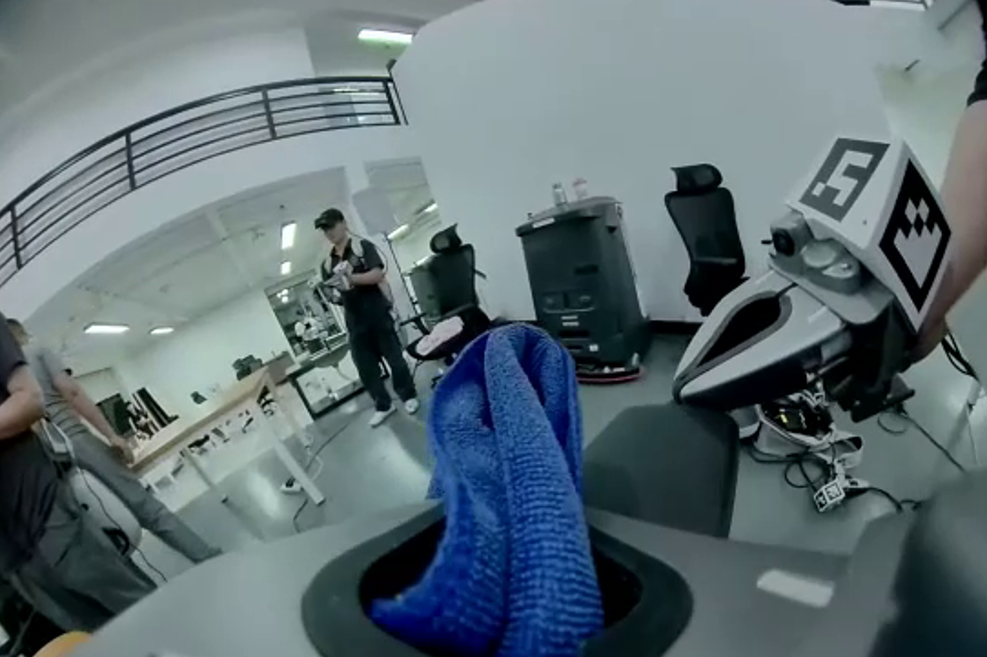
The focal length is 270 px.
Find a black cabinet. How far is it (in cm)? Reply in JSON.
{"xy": [578, 286], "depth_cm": 146.5}
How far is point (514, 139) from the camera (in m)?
1.942
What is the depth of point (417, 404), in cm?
211.3
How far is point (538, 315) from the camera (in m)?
1.748
